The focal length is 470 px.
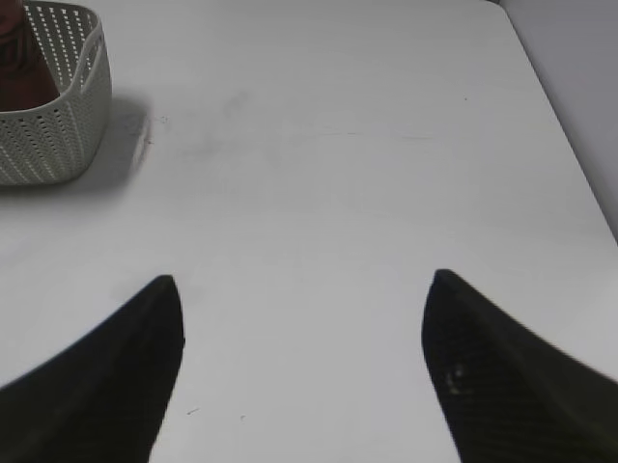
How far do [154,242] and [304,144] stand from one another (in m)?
0.164

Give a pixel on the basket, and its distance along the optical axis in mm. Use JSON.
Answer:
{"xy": [53, 116], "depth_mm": 334}

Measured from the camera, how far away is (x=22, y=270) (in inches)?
13.65

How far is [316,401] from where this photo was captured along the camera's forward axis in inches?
11.68

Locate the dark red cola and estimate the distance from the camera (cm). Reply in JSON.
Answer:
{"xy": [24, 63], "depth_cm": 34.2}

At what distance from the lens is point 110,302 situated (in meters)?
0.334

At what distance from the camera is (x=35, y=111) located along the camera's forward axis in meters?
0.322

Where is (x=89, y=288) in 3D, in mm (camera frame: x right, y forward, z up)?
(-158, 340, -53)

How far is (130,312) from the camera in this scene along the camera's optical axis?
0.096m

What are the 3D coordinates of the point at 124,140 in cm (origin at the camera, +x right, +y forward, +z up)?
(-17.1, 43.7, 6.8)

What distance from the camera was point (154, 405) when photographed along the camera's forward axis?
0.328 ft

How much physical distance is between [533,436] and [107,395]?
0.067m

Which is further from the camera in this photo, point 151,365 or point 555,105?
point 555,105

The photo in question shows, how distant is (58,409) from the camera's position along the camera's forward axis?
66 millimetres

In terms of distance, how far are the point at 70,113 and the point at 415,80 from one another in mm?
341

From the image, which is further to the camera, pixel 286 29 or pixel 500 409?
pixel 286 29

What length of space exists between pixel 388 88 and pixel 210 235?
25.7cm

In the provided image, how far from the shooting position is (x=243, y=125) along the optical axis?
0.457 m

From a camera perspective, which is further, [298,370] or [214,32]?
[214,32]
